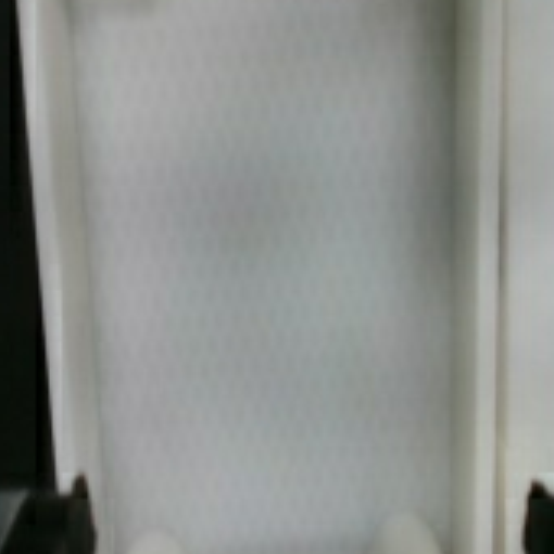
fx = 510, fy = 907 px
Which one is closer to the lens, the surface at <510, 115> or the surface at <343, 158>, in this image?
=> The surface at <510, 115>
Distance of the surface at <219, 444> from camera < 0.41 meters? Write 1 for yes and 0 for no.
=> 1
Please tell me whether the surface at <239, 399> or the surface at <519, 158> is farther from the camera.
=> The surface at <239, 399>
distance from camera to the surface at <112, 17>?
=> 0.187 meters
